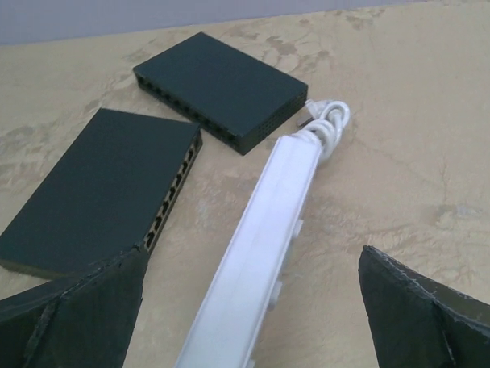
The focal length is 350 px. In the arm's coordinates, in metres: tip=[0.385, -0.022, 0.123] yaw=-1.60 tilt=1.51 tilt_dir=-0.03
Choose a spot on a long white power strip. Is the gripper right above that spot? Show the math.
Long white power strip: pixel (214, 363)
Where the gripper would land: (255, 280)
Error right in the picture ≈ -0.017 m
Error up in the picture ≈ -0.038 m
Picture right, in the arm's axes = (cos(yaw), sin(yaw)) = (cos(-1.60), sin(-1.60)) = (-0.029, -1.000)
Picture up, in the arm's axes = (-sin(yaw), cos(yaw)) = (1.000, -0.029)
Move = error right × picture right + error up × picture up = -0.017 × (-0.029, -1.000) + (-0.038) × (1.000, -0.029) = (-0.038, 0.018) m
New position = tip + move = (0.385, -0.022) + (-0.038, 0.018) = (0.347, -0.004) m
Distance to move = √((-0.038)² + 0.018²) = 0.042 m
Lined up (within 0.02 m)? 0.042 ≥ 0.02, so no
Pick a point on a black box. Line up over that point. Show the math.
Black box: pixel (219, 86)
Where the gripper would land: (255, 280)
Error right in the picture ≈ -0.044 m
Error up in the picture ≈ 0.227 m
Picture right, in the arm's axes = (cos(yaw), sin(yaw)) = (cos(-1.60), sin(-1.60)) = (-0.029, -1.000)
Picture up, in the arm's axes = (-sin(yaw), cos(yaw)) = (1.000, -0.029)
Move = error right × picture right + error up × picture up = -0.044 × (-0.029, -1.000) + 0.227 × (1.000, -0.029) = (0.228, 0.037) m
New position = tip + move = (0.385, -0.022) + (0.228, 0.037) = (0.613, 0.015) m
Distance to move = √(0.228² + 0.037²) = 0.231 m
Lined up already (within 0.02 m)? 0.231 ≥ 0.02, so no
